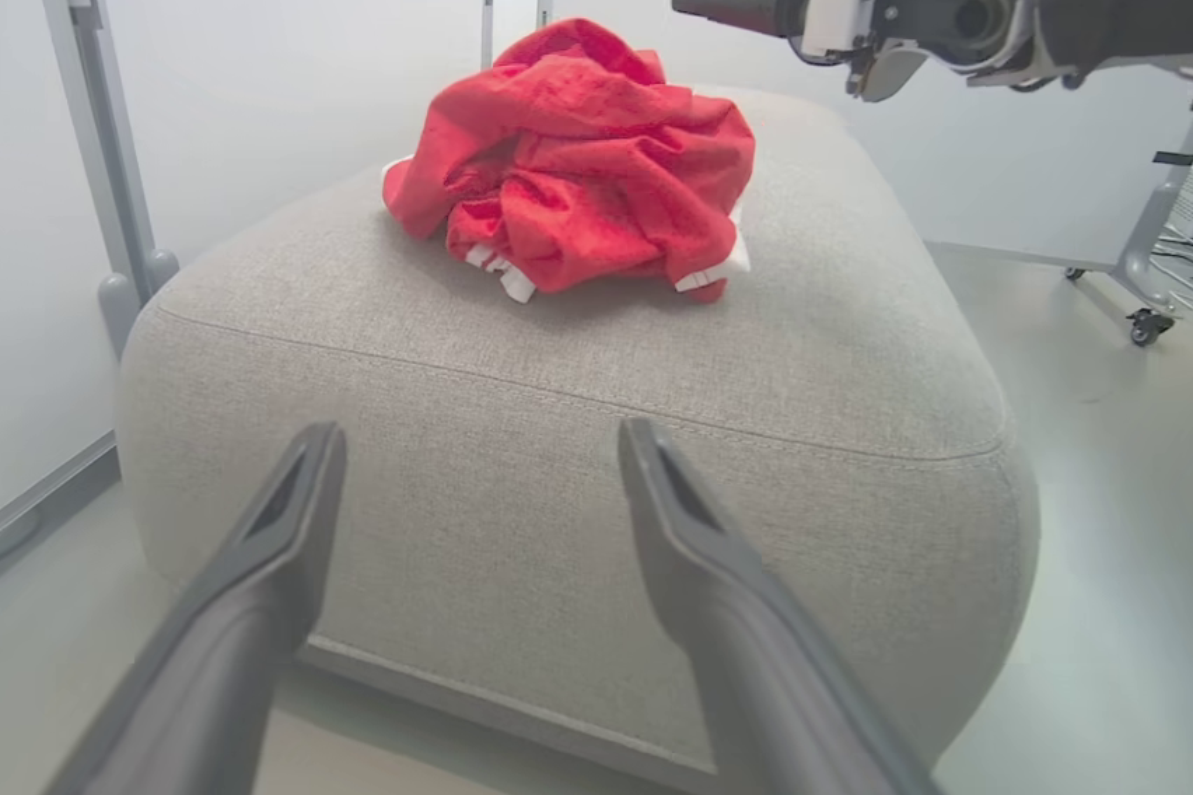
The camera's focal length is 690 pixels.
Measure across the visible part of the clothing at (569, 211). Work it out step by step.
True size ≈ 15.8 cm
Edge pixels: (517, 298), (659, 63)
Size in pixels = sqrt((659 - 517)^2 + (298 - 63)^2) = 275 px
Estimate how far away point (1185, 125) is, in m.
1.08
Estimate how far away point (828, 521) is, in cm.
31.9
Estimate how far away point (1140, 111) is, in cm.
109.8
